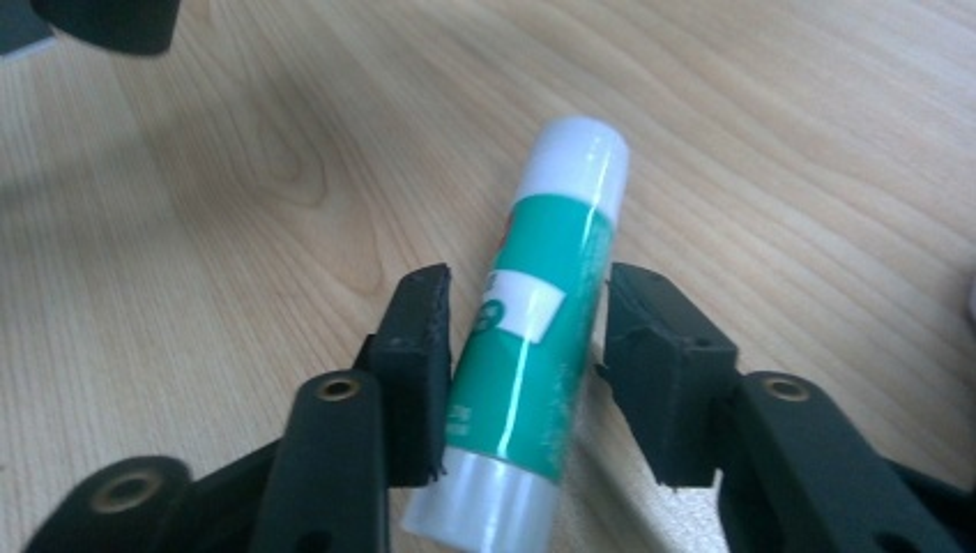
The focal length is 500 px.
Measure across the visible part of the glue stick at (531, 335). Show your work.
Real size ≈ 1.9 cm
Opposite edges: (478, 317), (585, 354)
Apparent size = √((585 - 478)² + (354 - 317)²) = 113 px
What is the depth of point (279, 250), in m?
0.137
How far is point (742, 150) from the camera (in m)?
0.146
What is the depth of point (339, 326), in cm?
12.4
